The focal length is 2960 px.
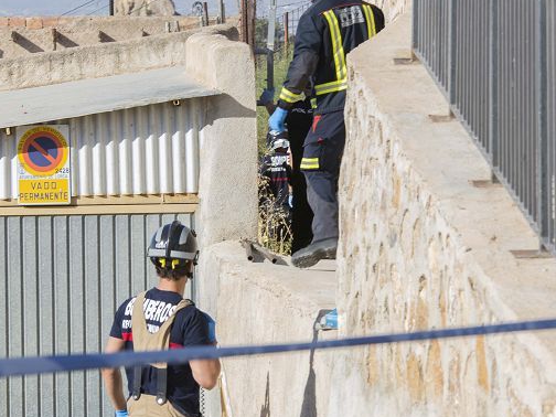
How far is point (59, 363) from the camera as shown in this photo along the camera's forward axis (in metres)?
5.76

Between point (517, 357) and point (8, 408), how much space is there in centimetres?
1777

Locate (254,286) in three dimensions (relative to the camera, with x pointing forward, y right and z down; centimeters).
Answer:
(2048, -16, 54)

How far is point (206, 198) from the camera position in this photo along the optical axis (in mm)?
26418

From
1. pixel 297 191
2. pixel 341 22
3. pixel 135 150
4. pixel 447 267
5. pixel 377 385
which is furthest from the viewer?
pixel 135 150

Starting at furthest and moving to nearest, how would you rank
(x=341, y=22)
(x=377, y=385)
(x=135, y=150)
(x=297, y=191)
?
1. (x=135, y=150)
2. (x=297, y=191)
3. (x=341, y=22)
4. (x=377, y=385)

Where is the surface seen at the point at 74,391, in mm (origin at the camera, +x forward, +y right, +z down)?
(26953, -1858, 1667)

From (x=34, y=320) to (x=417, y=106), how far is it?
42.7 ft

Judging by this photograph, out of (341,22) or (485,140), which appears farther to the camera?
(341,22)

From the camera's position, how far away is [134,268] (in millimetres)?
26999

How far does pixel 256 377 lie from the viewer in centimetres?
2057

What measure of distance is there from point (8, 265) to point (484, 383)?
16949 mm

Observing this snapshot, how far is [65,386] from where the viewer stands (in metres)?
26.9

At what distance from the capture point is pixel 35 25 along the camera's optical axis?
55.8 metres

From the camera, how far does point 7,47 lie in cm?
5338

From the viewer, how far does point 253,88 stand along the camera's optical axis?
2630 cm

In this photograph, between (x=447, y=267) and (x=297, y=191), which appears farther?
(x=297, y=191)

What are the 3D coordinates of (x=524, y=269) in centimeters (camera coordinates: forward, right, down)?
(1071, 89, 22)

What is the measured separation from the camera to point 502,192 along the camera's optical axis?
12.2 metres

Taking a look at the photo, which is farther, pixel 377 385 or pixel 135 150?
pixel 135 150

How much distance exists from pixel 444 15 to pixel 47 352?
41.3 feet

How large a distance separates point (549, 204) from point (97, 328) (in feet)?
53.2

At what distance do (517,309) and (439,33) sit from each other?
5.50 metres
